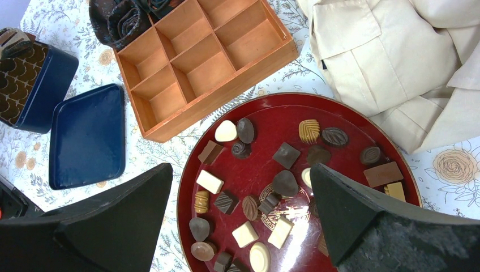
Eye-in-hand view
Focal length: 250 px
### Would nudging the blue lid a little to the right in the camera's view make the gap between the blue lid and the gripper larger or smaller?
smaller

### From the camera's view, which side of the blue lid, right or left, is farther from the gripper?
left

